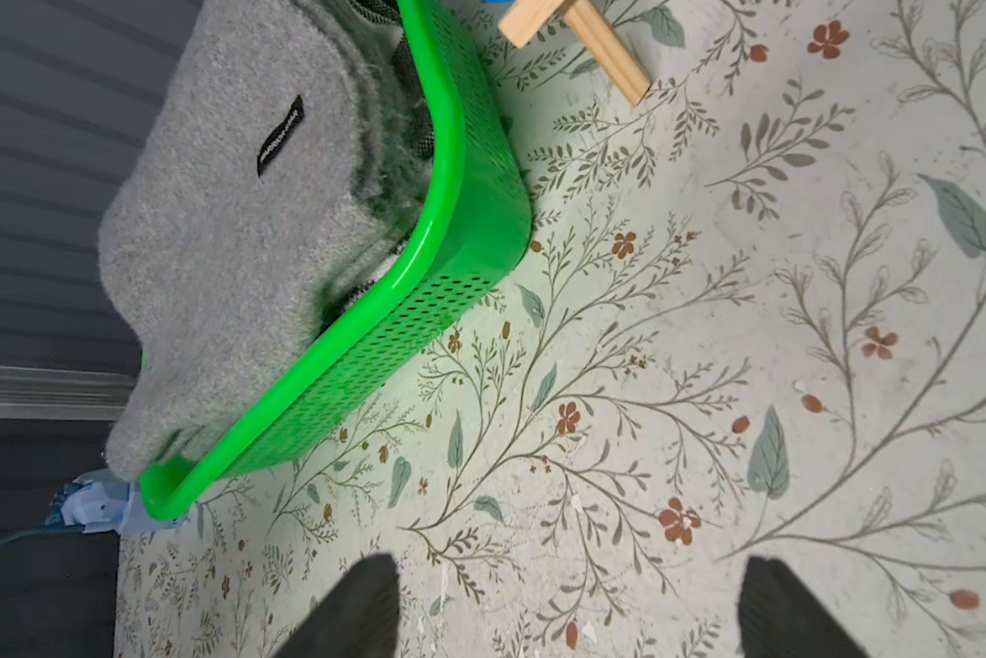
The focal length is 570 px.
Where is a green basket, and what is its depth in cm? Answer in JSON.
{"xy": [466, 245], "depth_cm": 29.5}
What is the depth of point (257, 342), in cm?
30.7
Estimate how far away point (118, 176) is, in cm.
56.9
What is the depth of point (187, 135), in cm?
37.7
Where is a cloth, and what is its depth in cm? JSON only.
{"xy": [271, 199], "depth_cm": 31.8}
